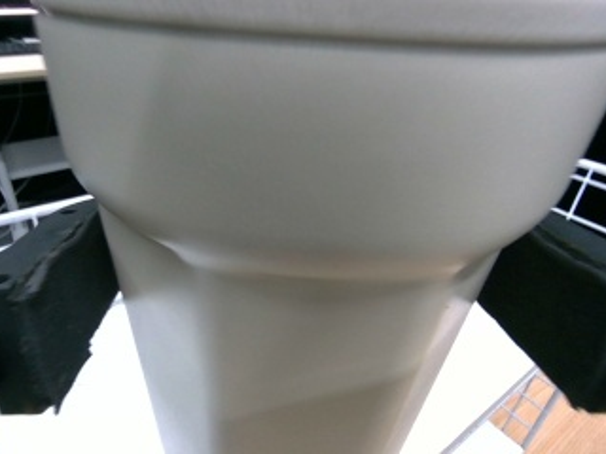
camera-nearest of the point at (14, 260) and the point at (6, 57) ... the point at (14, 260)
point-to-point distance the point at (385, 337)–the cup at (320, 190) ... 30 mm
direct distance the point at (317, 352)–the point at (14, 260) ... 55 mm
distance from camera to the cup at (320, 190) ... 49 mm
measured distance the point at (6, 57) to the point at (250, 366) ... 1578 mm
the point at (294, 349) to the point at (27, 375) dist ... 45 mm
